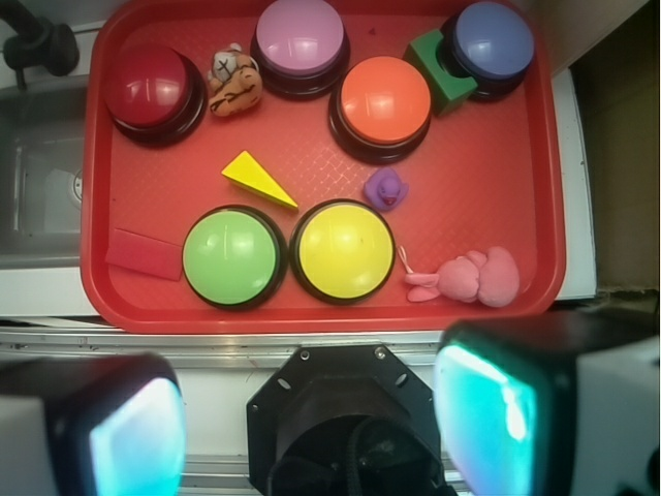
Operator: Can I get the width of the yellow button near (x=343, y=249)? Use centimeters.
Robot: 8.1 centimeters
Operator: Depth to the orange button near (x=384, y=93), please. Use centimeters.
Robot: 26.2 centimeters
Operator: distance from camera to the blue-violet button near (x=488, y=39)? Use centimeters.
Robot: 26.0 centimeters
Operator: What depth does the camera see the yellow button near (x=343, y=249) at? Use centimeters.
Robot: 25.4 centimeters
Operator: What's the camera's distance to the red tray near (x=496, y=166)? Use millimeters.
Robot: 297 millimeters
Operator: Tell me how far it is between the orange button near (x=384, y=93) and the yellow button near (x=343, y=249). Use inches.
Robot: 5.0 inches
